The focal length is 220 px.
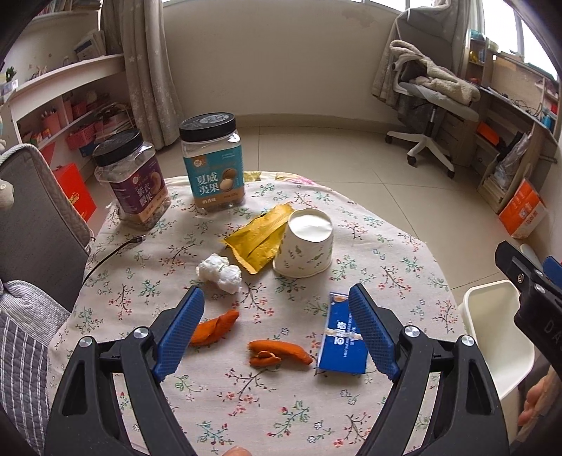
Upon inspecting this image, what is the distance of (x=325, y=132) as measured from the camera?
1349mm

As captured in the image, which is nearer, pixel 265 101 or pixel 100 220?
pixel 100 220

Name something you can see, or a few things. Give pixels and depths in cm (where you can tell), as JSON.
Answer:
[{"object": "crumpled white tissue", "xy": [220, 274], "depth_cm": 25.8}, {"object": "blue snack box", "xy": [342, 346], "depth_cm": 20.4}, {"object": "padded chair", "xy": [32, 210]}, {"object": "yellow wrapper", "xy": [258, 239], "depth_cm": 30.3}, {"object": "upturned paper cup", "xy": [306, 244], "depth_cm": 23.6}, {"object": "floral-cloth table", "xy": [246, 403], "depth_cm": 17.5}]

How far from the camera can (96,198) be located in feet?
2.953

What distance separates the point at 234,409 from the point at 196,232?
26.9 cm

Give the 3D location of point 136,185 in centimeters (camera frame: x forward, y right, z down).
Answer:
(28.5, -22.2, -7.4)

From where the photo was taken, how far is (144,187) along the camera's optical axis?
307mm

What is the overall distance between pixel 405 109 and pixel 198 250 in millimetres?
1647

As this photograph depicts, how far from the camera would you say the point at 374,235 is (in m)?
0.334

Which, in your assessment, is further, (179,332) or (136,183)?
(136,183)

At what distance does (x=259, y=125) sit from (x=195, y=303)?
154.2cm

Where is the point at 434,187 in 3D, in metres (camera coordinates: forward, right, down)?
(0.948, 0.872, -0.250)

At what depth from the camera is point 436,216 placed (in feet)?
2.569

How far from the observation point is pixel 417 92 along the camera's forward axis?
2.800 ft

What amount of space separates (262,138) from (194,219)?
1.067 metres

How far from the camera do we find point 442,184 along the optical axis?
979mm

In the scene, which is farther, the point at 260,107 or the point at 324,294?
the point at 260,107

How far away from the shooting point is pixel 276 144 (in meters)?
1.197
